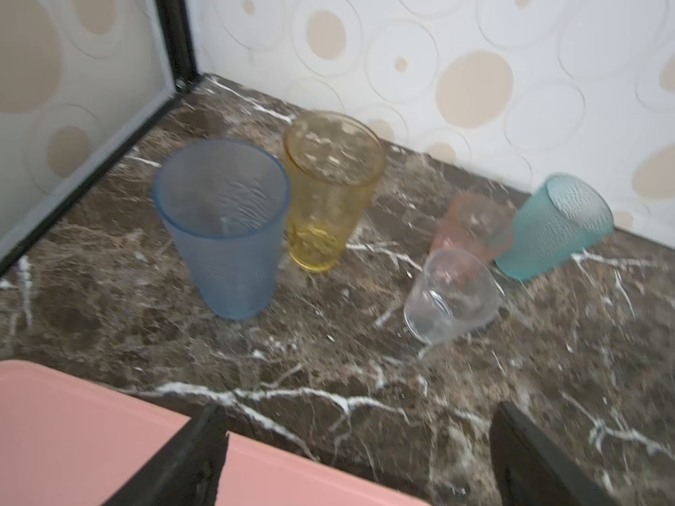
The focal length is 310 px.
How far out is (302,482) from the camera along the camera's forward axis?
25.0cm

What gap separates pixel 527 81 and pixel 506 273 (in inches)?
9.85

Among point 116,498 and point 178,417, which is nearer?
point 116,498

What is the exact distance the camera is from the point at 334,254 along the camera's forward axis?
12.85 inches

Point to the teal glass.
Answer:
[556,226]

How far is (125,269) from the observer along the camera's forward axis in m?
0.31

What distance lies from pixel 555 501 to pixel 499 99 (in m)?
0.49

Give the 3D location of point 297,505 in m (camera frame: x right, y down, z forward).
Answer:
(-0.029, 0.177, 0.242)

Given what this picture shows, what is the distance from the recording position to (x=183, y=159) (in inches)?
8.62

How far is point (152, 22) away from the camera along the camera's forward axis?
0.45 metres

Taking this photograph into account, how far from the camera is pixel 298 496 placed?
0.804 ft

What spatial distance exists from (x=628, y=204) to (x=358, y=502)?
60.1 centimetres

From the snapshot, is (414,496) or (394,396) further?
(394,396)

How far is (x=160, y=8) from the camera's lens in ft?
1.43

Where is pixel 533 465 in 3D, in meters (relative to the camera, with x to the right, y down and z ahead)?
(0.045, 0.046, 0.071)

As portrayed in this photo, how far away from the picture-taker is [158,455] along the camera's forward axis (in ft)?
0.25

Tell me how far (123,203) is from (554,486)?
0.41m
